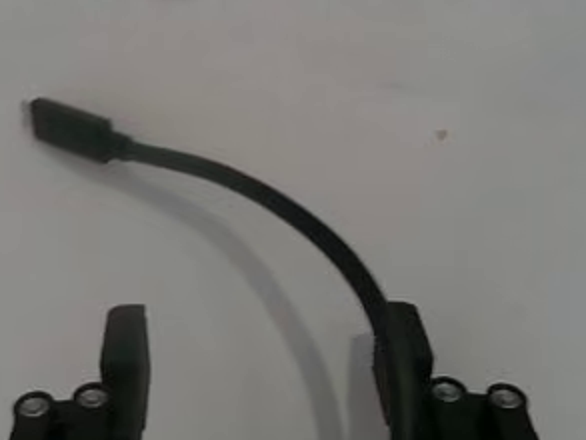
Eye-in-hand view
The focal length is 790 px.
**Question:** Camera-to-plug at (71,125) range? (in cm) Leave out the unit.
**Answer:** 19.9

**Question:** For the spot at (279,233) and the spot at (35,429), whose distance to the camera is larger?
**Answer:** spot at (279,233)

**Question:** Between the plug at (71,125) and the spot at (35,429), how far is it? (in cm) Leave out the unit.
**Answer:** 8.7

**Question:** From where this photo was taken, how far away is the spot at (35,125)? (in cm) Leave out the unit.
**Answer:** 20.5

